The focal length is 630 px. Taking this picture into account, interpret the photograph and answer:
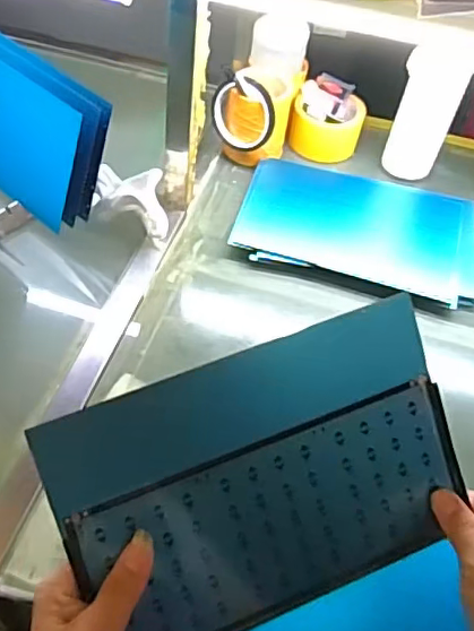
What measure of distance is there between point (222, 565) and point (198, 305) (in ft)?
1.16

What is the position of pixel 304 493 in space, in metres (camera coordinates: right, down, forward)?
(0.042, 0.113, 0.409)

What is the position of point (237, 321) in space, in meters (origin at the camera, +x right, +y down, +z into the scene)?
(-0.002, 0.006, 0.693)

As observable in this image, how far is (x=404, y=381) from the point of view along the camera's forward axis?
428 mm

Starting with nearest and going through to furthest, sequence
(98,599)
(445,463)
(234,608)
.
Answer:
(98,599) < (234,608) < (445,463)

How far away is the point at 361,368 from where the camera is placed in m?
0.42

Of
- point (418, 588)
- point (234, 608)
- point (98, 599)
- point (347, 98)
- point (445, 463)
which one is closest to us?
point (98, 599)

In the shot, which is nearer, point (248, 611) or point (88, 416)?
point (88, 416)

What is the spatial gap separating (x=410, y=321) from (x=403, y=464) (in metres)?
0.10

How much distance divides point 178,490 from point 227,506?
3.4 centimetres

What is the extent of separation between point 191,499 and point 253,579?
68 mm

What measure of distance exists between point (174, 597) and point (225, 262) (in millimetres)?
436

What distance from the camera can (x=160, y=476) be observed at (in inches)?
14.92

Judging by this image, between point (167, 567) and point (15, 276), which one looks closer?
point (167, 567)

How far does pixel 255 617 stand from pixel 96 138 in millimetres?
486

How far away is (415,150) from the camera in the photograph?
2.830 ft

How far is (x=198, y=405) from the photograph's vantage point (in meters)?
0.39

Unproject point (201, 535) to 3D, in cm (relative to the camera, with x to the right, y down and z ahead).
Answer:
(-2.3, 13.5, 38.9)

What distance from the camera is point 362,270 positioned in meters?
0.80

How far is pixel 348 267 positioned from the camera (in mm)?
810

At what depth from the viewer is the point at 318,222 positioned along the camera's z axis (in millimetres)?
870

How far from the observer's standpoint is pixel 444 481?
442mm

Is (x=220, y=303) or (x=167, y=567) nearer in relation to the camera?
(x=167, y=567)
